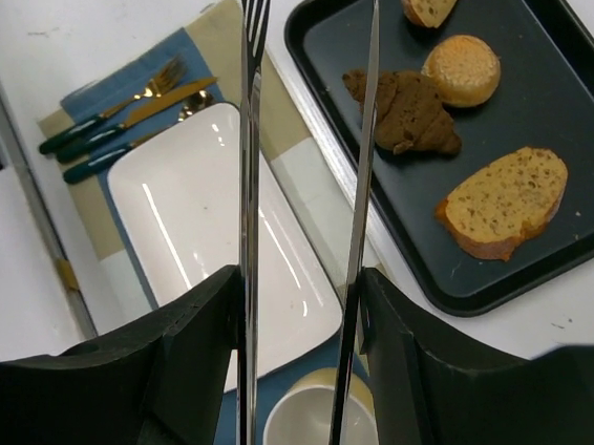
Ignoring left-right and up-down, how far ahead of the fingers along the gripper's axis is the black tray at (x=561, y=100) (inches)?

approximately 9.9 inches

depth of the bread at (x=508, y=202)
Answer in inches.

approximately 13.9 inches

Should the hand be moved left or right to match up with the black tray at (x=561, y=100)?

right

Work out how far left or right the bread at (x=508, y=202) is from the claw. Answer in inches.

right 6.7 inches

